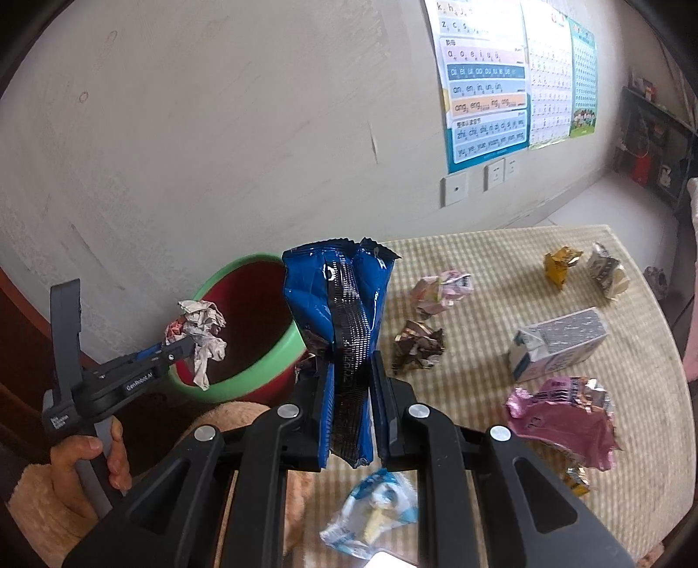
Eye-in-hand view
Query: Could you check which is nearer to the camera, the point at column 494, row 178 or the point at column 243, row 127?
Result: The point at column 243, row 127
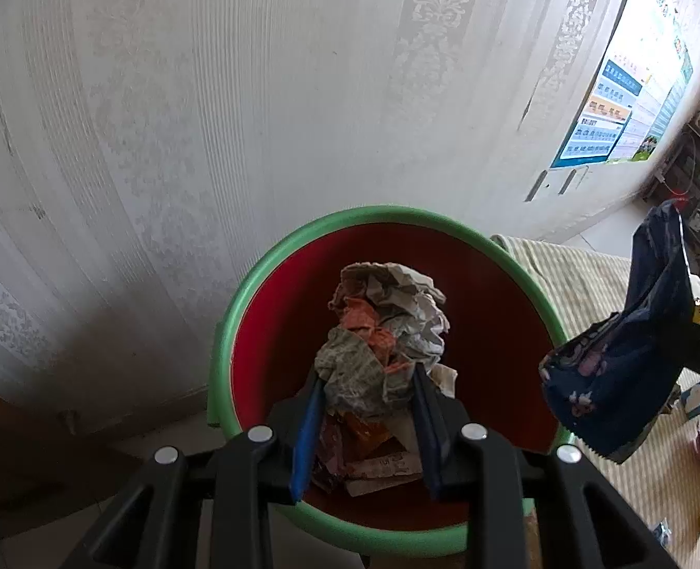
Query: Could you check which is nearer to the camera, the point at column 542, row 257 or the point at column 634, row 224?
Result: The point at column 542, row 257
